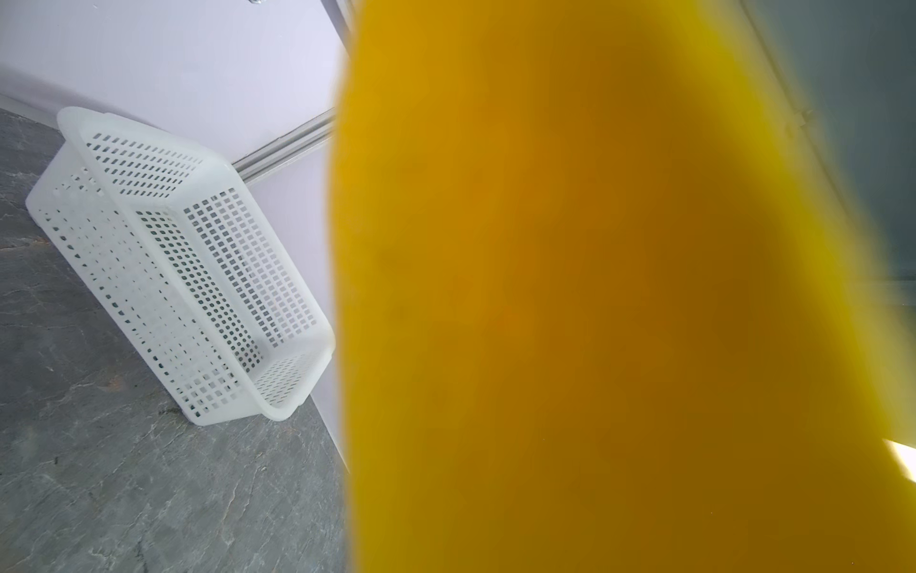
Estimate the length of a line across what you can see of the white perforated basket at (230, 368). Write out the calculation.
Actual span: about 24.9 cm
Edge pixels: (109, 314), (254, 201)
Span in the image = sqrt((254 - 109)^2 + (314 - 201)^2) = 184 px
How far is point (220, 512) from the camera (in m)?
0.36
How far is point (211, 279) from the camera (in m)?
0.51
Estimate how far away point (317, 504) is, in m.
0.50
